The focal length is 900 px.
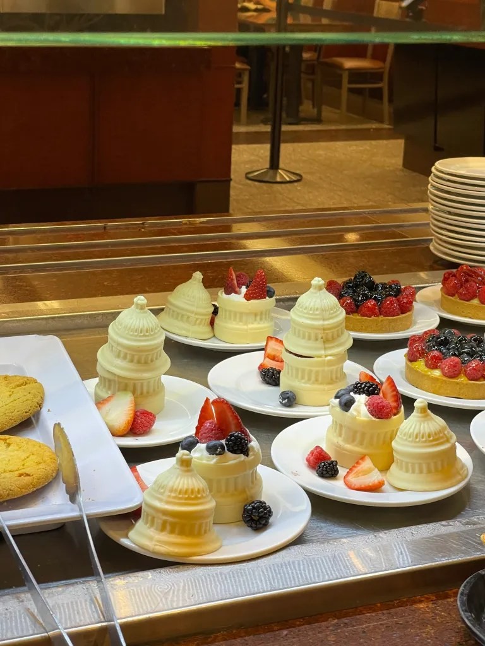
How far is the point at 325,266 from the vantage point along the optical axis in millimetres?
1562

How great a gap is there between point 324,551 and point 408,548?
8cm

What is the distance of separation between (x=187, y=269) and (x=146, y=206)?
85cm

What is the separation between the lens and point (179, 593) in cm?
72

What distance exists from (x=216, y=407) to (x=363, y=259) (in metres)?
0.81

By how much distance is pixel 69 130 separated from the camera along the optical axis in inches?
90.1

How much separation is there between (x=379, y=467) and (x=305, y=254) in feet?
2.28

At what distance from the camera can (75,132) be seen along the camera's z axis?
229 cm

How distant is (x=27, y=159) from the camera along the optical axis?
88.1 inches

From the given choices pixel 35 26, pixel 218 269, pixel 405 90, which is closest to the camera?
pixel 35 26

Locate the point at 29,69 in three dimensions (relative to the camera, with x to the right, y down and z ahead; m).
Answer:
(-0.52, -0.62, 2.19)

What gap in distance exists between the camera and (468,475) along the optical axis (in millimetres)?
944

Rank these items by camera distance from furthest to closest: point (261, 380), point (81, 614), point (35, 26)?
point (261, 380) → point (35, 26) → point (81, 614)

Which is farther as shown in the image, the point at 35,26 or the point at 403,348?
the point at 403,348

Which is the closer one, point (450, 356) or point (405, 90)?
point (450, 356)

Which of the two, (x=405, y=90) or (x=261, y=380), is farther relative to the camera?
(x=405, y=90)

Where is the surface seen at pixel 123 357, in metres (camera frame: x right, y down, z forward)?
(-0.14, 0.04, 1.06)

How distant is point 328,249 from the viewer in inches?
64.7

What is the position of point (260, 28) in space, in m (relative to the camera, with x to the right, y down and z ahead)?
(0.02, -0.36, 1.11)

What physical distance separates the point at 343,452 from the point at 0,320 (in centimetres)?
55

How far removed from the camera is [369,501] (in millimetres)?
876

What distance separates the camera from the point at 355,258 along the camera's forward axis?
162cm

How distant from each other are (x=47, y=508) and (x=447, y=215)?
106 cm
